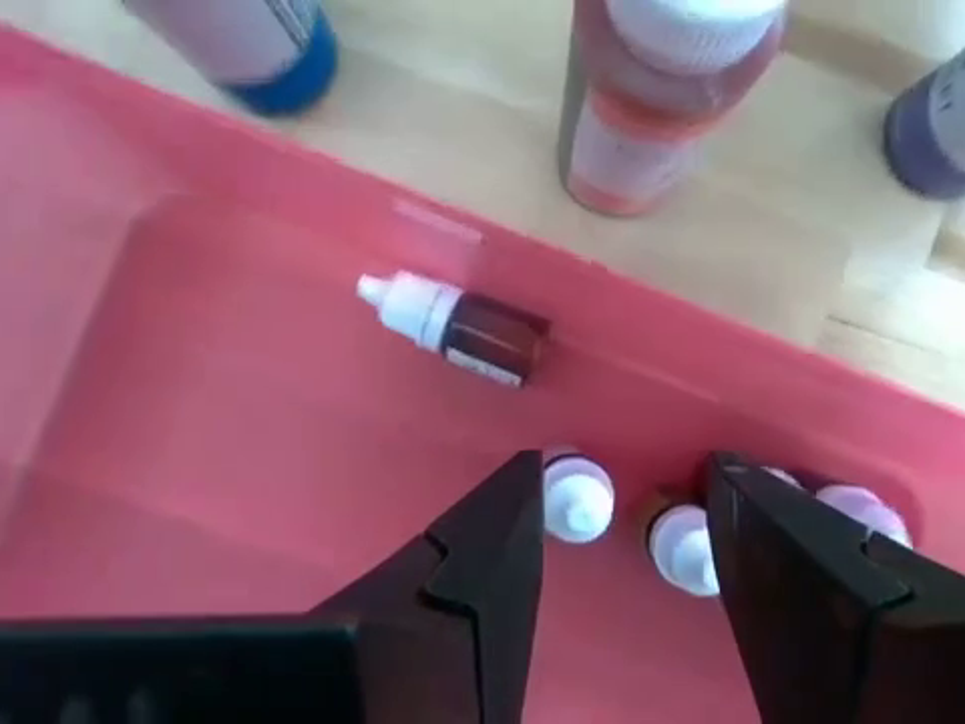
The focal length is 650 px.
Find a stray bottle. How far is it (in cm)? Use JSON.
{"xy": [463, 324], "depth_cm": 16.0}
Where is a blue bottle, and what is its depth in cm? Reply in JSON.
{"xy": [258, 43], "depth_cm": 14.0}
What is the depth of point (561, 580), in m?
0.18
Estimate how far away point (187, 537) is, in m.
0.17
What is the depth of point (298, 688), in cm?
3.6
